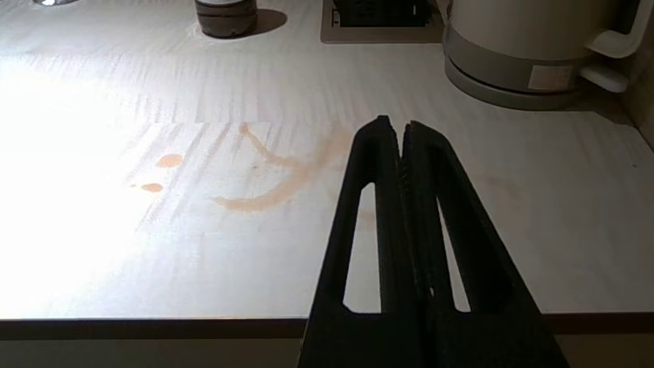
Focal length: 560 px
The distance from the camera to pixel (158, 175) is 17.1 inches.
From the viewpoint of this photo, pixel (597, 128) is 18.3 inches away.
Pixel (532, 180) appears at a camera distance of 16.6 inches.
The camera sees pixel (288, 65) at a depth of 22.1 inches.
